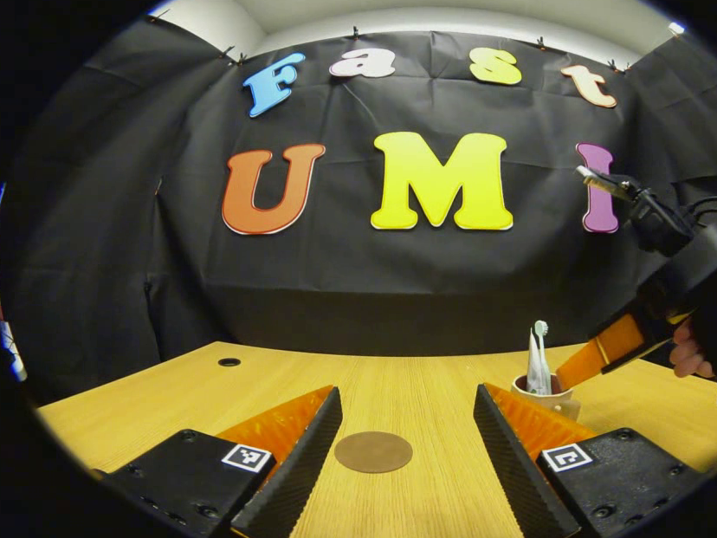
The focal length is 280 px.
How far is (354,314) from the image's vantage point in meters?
0.636

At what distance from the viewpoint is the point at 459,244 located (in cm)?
61.2

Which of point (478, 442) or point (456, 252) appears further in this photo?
point (456, 252)

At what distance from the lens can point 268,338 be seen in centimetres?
66.3

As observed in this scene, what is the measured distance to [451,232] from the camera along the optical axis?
61.9 centimetres

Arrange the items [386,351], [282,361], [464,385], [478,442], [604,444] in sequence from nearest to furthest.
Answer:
[604,444] < [478,442] < [464,385] < [282,361] < [386,351]

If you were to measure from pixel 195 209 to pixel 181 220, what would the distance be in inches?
2.11

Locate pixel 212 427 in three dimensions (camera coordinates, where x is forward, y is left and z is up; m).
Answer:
(0.270, 0.207, -0.227)

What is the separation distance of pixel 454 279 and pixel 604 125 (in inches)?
32.73

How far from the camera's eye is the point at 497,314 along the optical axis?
0.600m

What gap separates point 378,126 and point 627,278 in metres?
0.849

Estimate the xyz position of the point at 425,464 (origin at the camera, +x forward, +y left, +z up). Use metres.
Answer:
(0.218, -0.058, -0.236)

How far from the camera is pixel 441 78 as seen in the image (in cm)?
65.5

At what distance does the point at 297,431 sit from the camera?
9.9 centimetres

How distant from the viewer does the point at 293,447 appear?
8.5 cm

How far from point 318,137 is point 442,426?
789 mm

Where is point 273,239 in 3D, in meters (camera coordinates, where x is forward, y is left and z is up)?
(0.665, 0.214, 0.083)

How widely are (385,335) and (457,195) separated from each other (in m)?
0.423

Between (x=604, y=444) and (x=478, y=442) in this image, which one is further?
(x=478, y=442)

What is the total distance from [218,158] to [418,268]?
68.7cm

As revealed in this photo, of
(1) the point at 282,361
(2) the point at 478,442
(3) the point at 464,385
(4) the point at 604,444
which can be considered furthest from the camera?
(1) the point at 282,361

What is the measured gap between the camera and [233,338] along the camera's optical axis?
0.681 meters

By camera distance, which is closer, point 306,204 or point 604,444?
point 604,444
